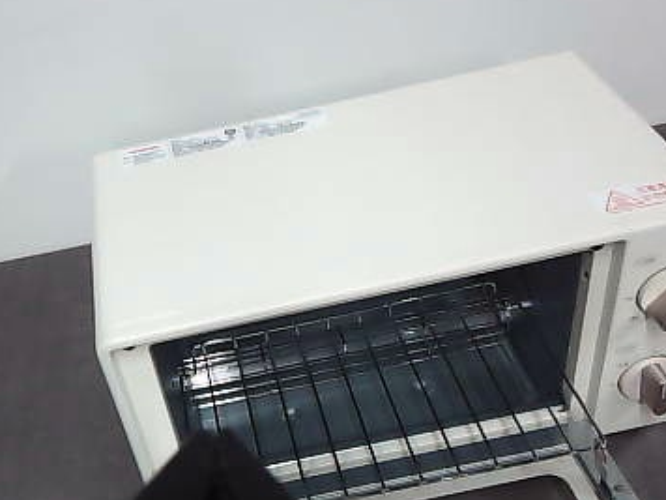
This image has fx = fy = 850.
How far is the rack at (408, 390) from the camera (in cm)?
62.4
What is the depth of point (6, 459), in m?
0.695
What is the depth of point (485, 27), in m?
0.809
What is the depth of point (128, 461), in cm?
67.1
